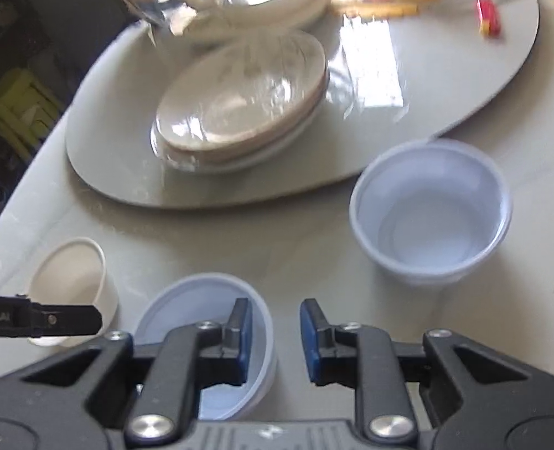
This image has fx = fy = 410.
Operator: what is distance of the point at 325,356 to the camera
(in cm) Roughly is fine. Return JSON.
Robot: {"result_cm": 10}
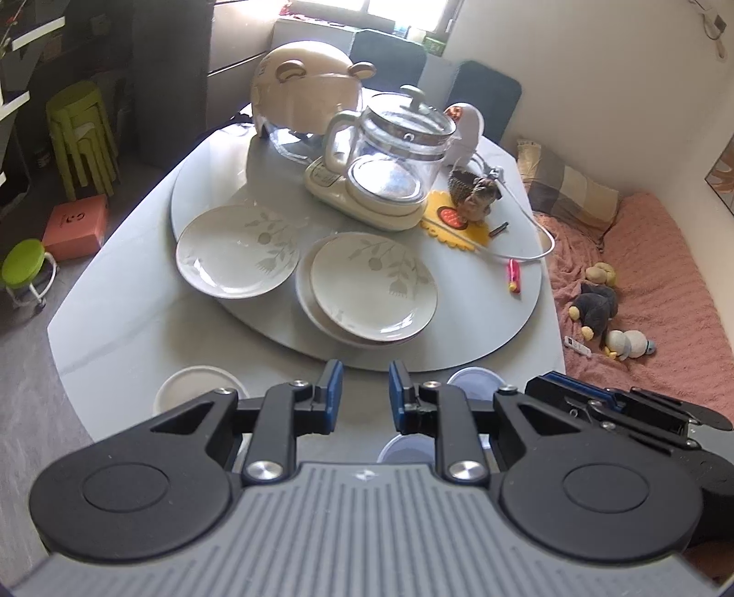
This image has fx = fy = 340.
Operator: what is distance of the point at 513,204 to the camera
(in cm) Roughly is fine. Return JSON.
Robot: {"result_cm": 84}
